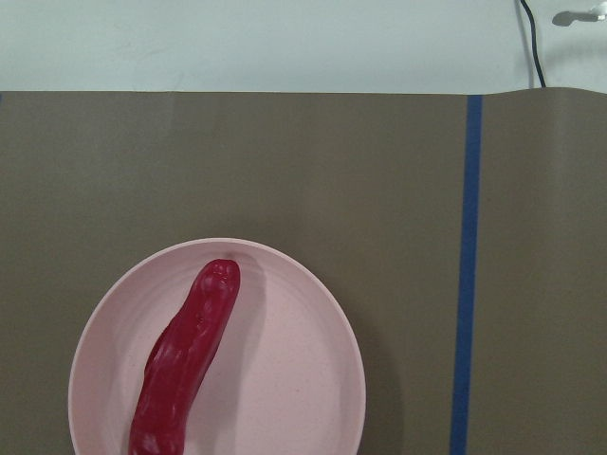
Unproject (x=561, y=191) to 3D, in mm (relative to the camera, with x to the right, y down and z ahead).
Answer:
(172, -26, 292)

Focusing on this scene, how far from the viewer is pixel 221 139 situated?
0.34 meters

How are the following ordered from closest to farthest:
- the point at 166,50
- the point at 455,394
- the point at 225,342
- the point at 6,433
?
the point at 455,394
the point at 225,342
the point at 6,433
the point at 166,50

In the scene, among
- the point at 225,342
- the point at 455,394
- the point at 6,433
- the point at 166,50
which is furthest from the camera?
the point at 166,50

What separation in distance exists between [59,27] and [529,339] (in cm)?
57.3

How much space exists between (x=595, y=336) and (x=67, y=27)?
1.943 feet

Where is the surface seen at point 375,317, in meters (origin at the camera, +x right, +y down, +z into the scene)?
(0.049, 0.060, 0.300)

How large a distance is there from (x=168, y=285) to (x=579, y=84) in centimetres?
38.1

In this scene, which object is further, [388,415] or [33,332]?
[33,332]

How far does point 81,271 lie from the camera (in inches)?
13.58

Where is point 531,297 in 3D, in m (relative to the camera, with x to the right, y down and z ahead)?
(0.148, 0.044, 0.285)

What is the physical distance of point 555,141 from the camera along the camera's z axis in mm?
298

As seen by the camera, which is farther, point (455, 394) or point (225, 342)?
point (225, 342)

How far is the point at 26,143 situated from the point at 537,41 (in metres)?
0.46

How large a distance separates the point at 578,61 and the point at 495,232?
0.21 meters

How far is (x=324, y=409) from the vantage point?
28.8 centimetres

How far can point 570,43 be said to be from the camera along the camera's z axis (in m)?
0.39

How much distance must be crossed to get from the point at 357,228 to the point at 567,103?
6.60 inches

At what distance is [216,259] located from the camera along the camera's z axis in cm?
30.7

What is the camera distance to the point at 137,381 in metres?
0.31

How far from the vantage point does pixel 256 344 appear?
12.02 inches

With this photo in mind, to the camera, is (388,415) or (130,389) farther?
(130,389)

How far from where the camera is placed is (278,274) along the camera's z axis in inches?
11.91
